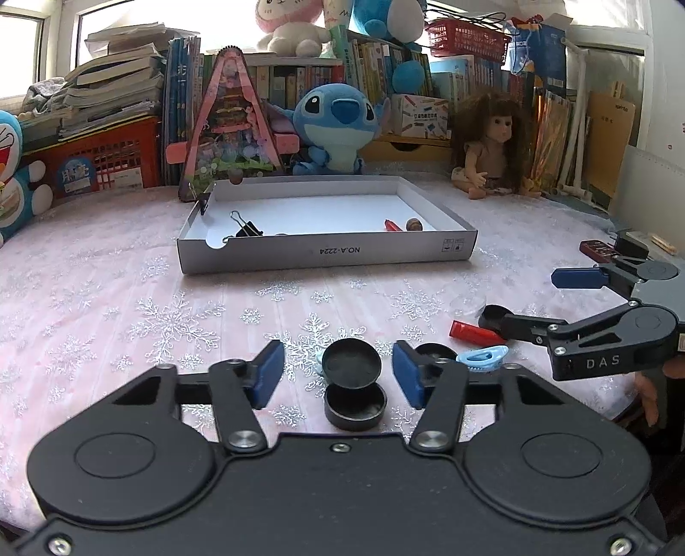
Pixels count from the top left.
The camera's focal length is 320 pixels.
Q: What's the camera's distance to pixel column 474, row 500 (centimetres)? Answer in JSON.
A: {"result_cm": 4.1}
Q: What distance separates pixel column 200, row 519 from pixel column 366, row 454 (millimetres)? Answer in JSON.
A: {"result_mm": 34}
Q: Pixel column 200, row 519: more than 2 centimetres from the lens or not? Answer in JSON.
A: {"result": true}
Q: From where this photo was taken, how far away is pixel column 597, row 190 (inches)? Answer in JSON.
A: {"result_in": 26.5}
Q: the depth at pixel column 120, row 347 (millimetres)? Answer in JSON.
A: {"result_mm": 185}
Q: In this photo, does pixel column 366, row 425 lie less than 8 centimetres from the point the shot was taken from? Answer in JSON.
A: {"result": false}
